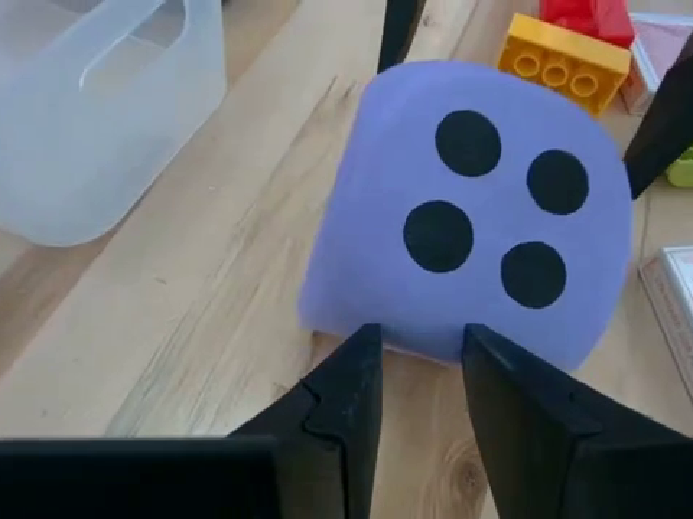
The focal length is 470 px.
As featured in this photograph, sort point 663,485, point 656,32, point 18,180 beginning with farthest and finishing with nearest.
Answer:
point 656,32 > point 18,180 > point 663,485

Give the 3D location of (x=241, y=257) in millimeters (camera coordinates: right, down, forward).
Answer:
(-44, -1, 203)

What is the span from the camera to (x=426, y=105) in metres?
0.113

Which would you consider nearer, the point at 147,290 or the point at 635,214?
the point at 147,290

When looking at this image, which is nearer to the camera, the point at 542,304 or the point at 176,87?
the point at 542,304

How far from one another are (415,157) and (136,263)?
138 millimetres

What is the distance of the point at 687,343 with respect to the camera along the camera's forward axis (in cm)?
17.8

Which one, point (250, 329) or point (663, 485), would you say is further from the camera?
point (250, 329)

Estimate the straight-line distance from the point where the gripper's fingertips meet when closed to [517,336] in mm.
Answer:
22

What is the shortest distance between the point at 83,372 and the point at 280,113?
0.484 feet

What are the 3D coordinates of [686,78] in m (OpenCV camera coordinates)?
(0.104, -0.056, 0.134)

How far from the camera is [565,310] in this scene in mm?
110

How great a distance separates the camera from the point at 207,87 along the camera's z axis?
0.225 m

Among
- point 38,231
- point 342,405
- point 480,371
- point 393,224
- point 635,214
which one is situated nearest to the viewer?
point 342,405

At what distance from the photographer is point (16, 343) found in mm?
182

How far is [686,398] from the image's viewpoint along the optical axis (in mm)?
177

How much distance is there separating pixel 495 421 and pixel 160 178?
0.191 m

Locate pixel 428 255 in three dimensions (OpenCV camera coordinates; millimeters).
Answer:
(19, -1, 108)

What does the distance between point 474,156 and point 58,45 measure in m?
0.123

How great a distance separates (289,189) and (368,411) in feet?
0.517

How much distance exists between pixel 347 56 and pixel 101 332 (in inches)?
7.41

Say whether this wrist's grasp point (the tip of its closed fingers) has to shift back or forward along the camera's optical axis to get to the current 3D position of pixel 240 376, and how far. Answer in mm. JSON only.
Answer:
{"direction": "forward", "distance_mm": 71}

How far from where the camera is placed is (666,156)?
0.431 feet

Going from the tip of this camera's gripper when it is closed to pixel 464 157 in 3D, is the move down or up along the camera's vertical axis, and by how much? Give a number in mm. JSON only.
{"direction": "up", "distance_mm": 45}

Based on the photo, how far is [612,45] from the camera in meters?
0.230

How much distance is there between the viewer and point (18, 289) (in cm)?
19.3

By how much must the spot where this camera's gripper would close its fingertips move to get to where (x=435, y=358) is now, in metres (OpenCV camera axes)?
(0.003, 0.004, 0.005)
